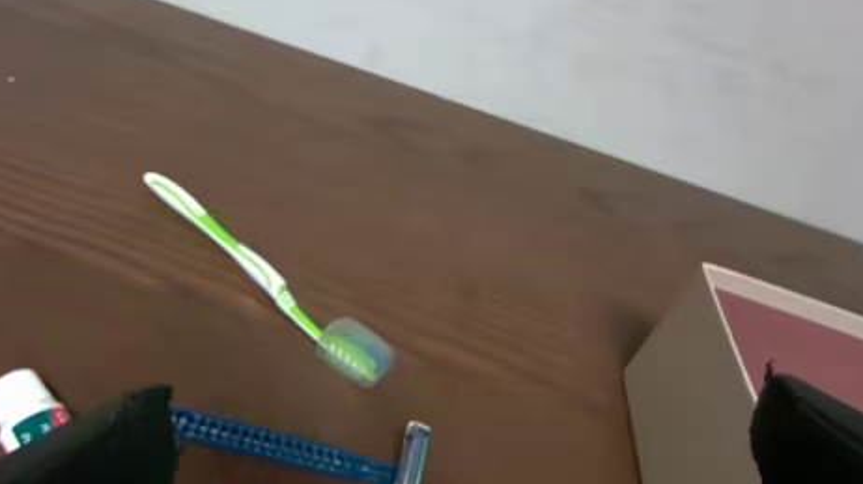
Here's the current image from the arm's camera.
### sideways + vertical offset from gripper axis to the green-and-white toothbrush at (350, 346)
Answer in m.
In gripper coordinates, pointing the fingers straight at the green-and-white toothbrush at (350, 346) calls for a shift of 0.050 meters to the left and 0.125 meters down.

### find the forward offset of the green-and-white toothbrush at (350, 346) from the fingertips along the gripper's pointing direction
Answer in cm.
Along where the gripper points, the separation between its tips and the green-and-white toothbrush at (350, 346) is 16.3 centimeters.

